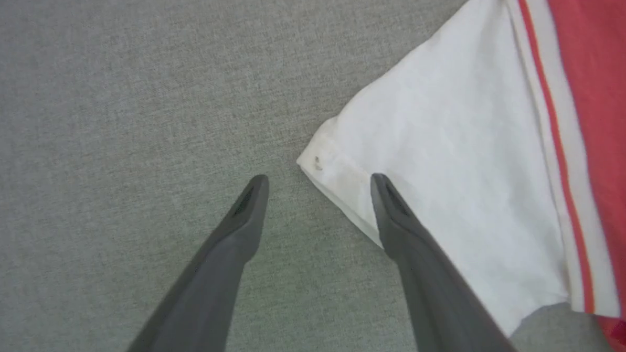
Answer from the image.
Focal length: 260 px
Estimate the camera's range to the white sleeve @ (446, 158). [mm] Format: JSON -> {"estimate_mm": 116}
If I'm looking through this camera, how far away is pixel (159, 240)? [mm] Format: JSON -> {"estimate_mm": 128}
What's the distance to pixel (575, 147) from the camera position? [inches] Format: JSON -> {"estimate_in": 4.4}
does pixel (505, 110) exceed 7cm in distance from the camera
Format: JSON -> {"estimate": true}
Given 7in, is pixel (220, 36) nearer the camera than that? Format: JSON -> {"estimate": true}
